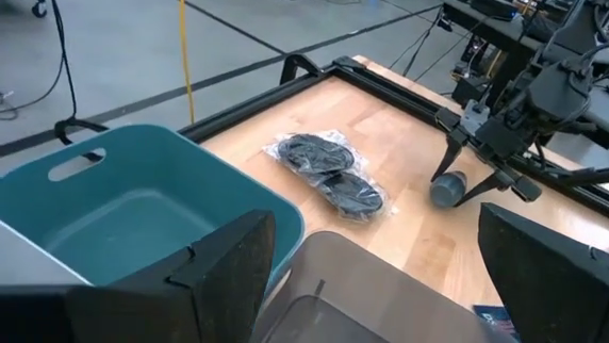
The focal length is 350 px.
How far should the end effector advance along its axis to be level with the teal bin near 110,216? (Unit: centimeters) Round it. The teal bin near 110,216 is 19 cm ahead.
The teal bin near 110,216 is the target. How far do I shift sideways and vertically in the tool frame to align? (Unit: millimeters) Go 234 mm left and 112 mm down.
